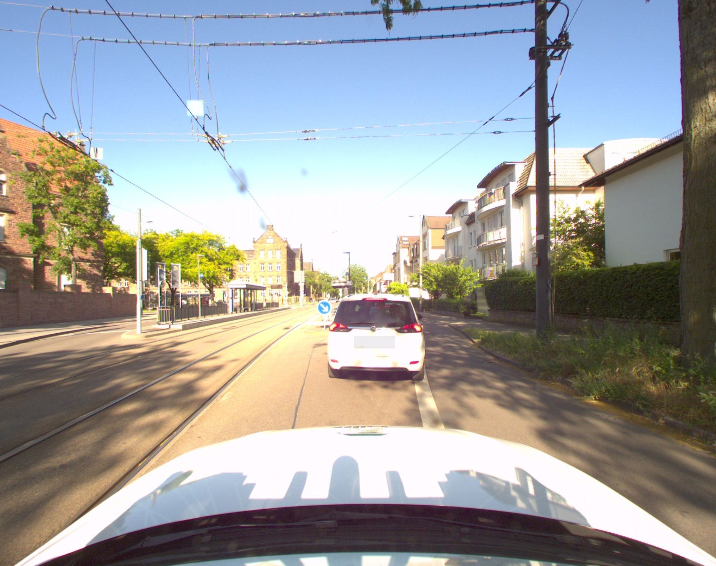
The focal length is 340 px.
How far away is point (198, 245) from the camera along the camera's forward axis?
2116 inches

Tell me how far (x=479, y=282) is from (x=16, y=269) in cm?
4284

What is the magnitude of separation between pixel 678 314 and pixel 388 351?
4155 millimetres

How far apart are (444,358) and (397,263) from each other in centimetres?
6335

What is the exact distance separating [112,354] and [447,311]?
21.9 meters

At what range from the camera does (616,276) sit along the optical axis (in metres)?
10.2

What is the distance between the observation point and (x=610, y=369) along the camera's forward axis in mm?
5447

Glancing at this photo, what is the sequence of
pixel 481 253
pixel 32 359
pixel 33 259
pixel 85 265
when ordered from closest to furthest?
1. pixel 32 359
2. pixel 481 253
3. pixel 33 259
4. pixel 85 265

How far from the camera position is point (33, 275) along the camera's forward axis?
3308cm

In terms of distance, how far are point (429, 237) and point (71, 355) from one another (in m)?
45.1

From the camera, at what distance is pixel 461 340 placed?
40.6 ft

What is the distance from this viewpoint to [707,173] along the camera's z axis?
4.59m

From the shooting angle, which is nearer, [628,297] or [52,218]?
[628,297]

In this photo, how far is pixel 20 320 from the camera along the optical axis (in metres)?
19.9

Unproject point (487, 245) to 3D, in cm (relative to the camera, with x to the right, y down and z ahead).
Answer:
(1040, -295, 2761)

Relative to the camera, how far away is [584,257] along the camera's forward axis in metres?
16.5

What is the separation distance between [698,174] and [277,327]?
1721cm

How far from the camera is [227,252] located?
194ft

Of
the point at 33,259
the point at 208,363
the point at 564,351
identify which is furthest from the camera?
the point at 33,259

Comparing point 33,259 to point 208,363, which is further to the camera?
point 33,259

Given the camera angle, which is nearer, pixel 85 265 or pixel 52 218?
pixel 52 218

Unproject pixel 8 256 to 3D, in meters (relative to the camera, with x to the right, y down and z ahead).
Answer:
(-32.06, -2.37, 31.17)

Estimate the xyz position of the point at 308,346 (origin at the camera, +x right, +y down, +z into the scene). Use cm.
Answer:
(-156, 201, 1073)
